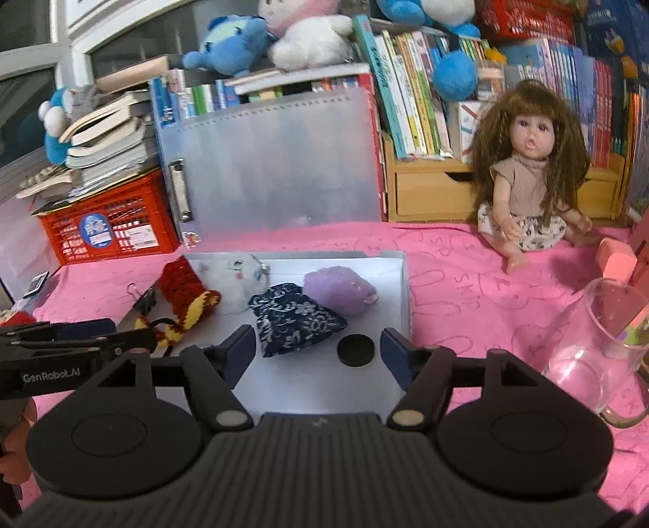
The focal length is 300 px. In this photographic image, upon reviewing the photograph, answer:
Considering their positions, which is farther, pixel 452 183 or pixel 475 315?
pixel 452 183

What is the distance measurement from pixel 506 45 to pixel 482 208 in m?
0.331

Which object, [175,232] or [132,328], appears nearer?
[132,328]

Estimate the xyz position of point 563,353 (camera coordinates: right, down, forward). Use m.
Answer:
(0.199, 0.078, 0.179)

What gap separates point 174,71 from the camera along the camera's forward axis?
359 mm

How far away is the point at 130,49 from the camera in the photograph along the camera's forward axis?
1.759ft

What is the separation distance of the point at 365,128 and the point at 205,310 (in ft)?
1.040

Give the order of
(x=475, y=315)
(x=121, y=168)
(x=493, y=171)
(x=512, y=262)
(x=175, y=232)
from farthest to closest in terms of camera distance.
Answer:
1. (x=175, y=232)
2. (x=121, y=168)
3. (x=493, y=171)
4. (x=512, y=262)
5. (x=475, y=315)

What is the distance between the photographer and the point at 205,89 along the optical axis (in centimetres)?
39.7

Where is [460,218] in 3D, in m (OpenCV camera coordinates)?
(0.225, -0.064, 0.449)

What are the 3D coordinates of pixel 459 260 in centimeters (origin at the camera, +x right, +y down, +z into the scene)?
(17.7, 0.3, 35.7)

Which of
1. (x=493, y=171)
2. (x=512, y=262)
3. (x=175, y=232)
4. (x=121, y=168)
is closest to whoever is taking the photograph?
(x=512, y=262)

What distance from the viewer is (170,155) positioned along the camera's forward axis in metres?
0.413

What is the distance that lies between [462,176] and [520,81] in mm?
193

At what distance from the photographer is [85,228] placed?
0.486 meters

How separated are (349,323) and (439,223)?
24.1cm

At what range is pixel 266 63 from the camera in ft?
1.489

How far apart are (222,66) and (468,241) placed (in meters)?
0.470

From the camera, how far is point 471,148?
0.404 meters

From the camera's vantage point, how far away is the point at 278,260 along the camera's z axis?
370 millimetres

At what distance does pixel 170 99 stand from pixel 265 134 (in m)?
0.169

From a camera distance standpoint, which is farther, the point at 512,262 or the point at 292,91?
the point at 292,91

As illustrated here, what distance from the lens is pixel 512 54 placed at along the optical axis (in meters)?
0.357
